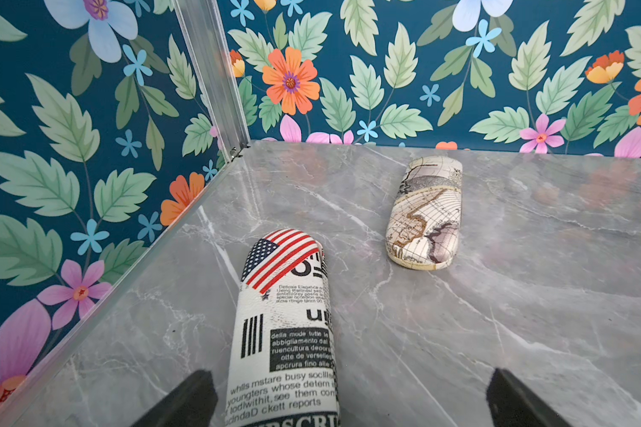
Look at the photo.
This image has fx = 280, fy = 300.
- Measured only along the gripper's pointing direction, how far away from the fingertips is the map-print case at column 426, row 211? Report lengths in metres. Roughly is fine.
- Roughly 0.16 m.
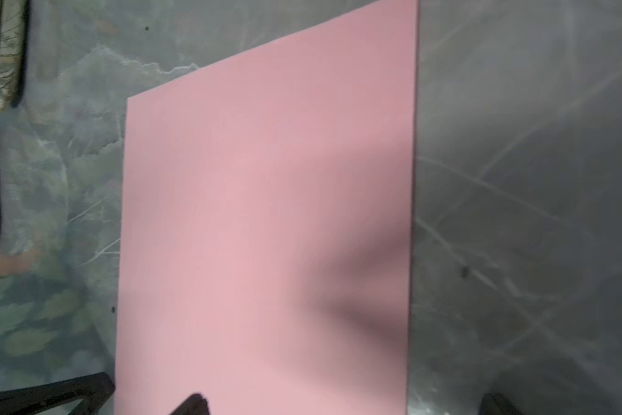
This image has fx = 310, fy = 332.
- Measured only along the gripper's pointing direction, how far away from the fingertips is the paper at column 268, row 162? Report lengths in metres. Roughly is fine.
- Roughly 0.08 m.
